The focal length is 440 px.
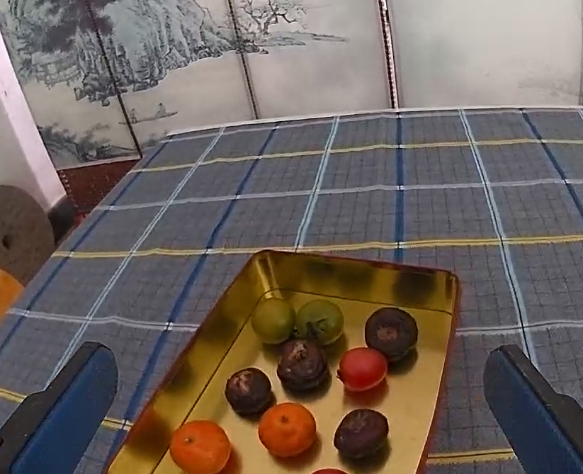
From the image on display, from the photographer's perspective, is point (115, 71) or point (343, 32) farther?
point (115, 71)

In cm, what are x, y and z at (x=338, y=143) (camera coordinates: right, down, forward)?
(6.9, -13.8, 63.1)

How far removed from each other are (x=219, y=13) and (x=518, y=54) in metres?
0.843

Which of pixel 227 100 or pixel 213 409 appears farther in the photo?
pixel 227 100

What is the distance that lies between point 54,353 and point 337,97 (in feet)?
3.124

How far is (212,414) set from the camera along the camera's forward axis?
0.307 metres

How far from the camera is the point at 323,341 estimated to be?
1.066 ft

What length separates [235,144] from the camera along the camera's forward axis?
697 mm

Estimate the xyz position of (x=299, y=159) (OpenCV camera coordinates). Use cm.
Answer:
(1.1, -11.0, 61.2)

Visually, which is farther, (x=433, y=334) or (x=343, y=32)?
(x=343, y=32)

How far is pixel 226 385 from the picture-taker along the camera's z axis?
1.003 ft

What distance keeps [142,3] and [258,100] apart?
0.501m

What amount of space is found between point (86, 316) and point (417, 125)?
1.729 feet

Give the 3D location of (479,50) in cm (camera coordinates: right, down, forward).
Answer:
(43.6, -42.8, 87.4)

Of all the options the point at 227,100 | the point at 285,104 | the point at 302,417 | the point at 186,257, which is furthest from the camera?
the point at 227,100

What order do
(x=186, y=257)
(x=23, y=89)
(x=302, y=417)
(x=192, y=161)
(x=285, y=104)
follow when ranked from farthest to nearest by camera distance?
(x=23, y=89) → (x=285, y=104) → (x=192, y=161) → (x=186, y=257) → (x=302, y=417)

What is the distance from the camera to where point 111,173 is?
164.3cm

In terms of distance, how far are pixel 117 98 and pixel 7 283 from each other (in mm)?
841

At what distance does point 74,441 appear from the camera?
0.080 meters

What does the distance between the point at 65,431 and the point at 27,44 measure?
5.765 feet

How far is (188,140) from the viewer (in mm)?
758

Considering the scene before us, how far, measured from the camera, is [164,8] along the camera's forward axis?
46.24 inches

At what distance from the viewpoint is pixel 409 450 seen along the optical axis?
255 mm
